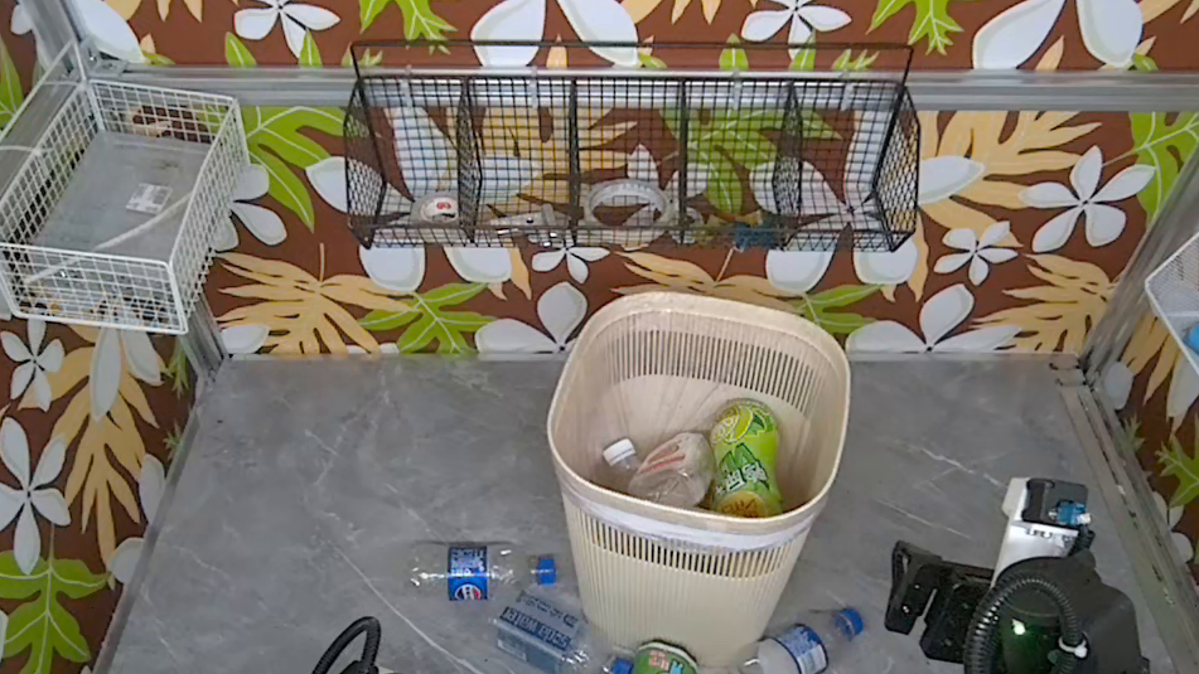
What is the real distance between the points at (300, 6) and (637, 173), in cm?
37.3
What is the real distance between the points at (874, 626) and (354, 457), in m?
0.64
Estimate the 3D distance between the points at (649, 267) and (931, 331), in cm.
39.8
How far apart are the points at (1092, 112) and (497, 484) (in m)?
0.77
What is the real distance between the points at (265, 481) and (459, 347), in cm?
31.5
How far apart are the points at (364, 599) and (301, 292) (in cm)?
42.1
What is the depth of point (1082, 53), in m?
0.93
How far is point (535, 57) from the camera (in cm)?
93.6
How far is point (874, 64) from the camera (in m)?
0.94
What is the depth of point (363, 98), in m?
0.93
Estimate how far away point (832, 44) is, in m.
0.92
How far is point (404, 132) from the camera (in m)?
0.97
